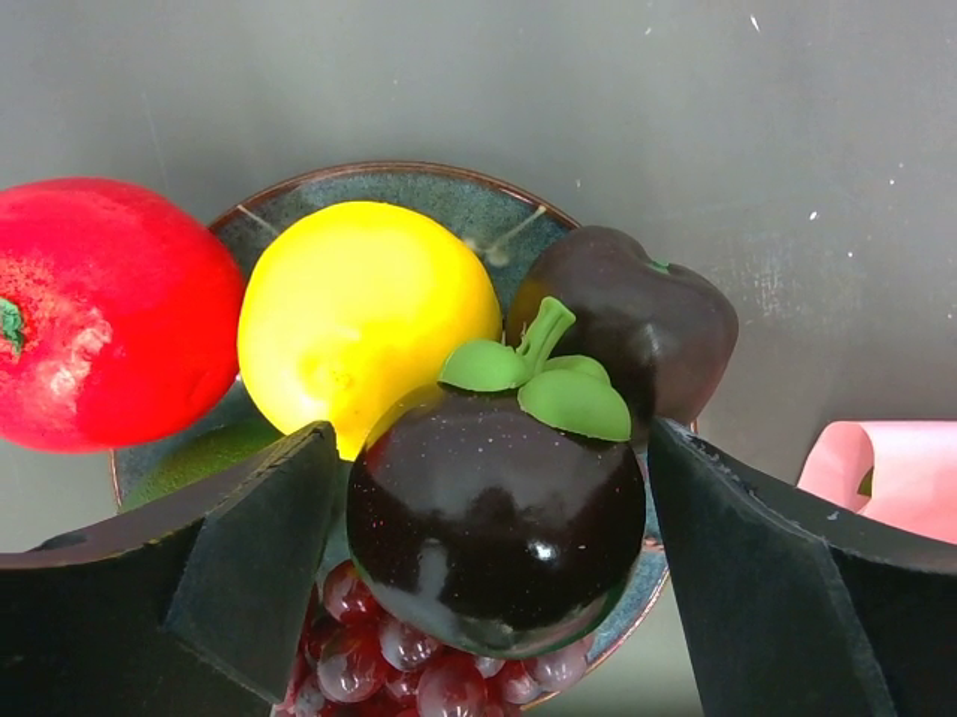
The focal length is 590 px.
Robot self-check: advance 5 centimetres in gripper direction; still short of the red round fruit at column 121, row 292?
no
Robot self-check: advance 5 centimetres in gripper direction; still short of the small teal dish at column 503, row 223?
yes
Robot self-check: advance 5 centimetres in gripper direction; still short of the yellow citrus?
no
Is the red round fruit at column 121, row 292 leftward or rightward of the gripper? Reply in plain English.
Looks like left.
How far left or right should I steer the arm to line up with the yellow citrus (centimetres)? Reply in plain English.
Just about 3.1 centimetres to the left.
Lateral shift needed to align the end effector with the small teal dish (centimetres)? Reply in plain English.
About 0.4 centimetres to the right, I think.
